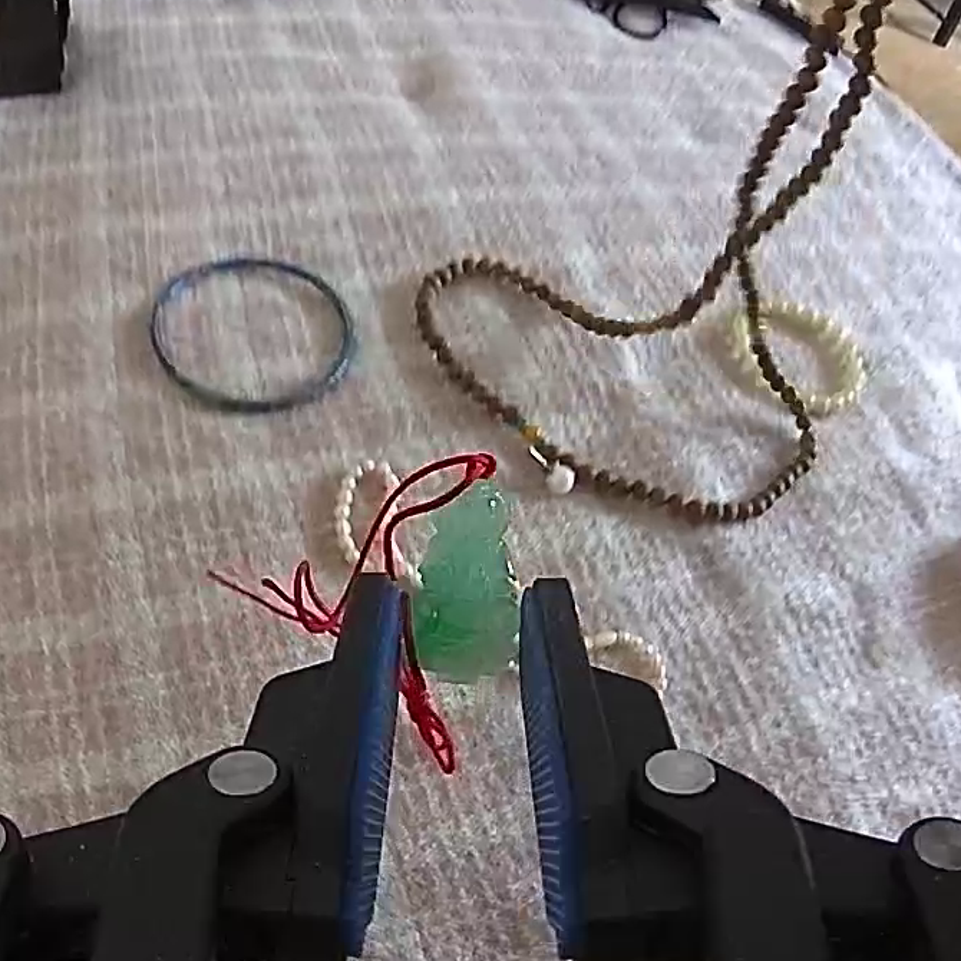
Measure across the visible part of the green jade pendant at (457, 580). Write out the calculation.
True span ≈ 1.3 cm
Endpoints: (422, 580), (515, 580)
Apparent span = 515 - 422 = 93 px
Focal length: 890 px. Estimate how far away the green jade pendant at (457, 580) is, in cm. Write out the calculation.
Distance from the camera = focal length × true span / apparent span = 890 × 1.3 / 93 = 12.4 cm
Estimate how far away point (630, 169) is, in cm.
40.6
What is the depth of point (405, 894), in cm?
19.2
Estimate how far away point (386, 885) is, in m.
0.193
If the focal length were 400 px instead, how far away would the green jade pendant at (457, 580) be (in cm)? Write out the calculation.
Distance from the camera = focal length × true span / apparent span = 400 × 1.3 / 93 = 5.6 cm
